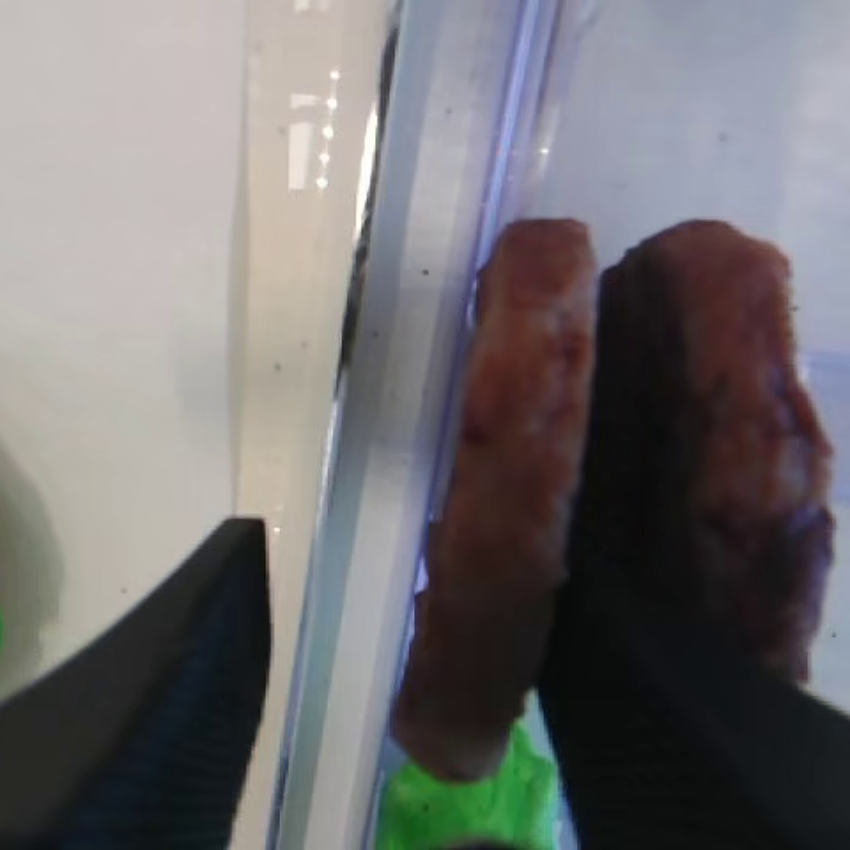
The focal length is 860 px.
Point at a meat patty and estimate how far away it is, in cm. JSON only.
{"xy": [496, 549], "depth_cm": 10.1}
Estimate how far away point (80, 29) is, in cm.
16.3
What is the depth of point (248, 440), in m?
0.193
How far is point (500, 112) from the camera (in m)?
0.171
